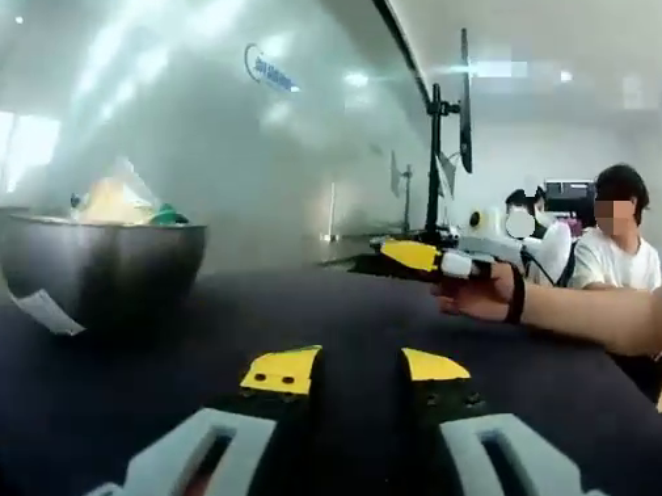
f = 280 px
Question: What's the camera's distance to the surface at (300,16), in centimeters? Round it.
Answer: 66 centimeters.

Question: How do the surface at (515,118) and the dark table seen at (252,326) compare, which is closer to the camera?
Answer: The dark table seen at (252,326).

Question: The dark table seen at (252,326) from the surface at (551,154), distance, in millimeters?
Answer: 3804 millimeters.

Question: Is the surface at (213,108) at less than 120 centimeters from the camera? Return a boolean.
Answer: True

